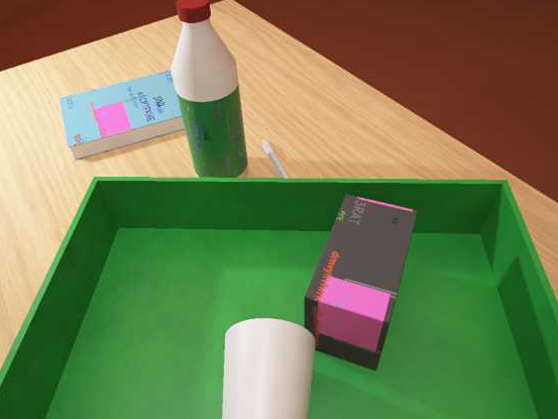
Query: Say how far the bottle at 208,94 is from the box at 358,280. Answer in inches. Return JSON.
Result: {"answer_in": 9.2}
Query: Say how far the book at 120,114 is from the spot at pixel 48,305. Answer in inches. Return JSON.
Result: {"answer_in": 12.9}
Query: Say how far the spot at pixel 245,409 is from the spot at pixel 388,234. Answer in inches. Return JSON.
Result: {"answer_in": 6.9}
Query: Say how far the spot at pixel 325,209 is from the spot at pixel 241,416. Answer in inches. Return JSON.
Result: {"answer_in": 8.9}
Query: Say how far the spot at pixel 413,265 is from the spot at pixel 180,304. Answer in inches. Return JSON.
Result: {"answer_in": 9.1}
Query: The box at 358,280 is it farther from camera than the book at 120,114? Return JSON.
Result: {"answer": false}
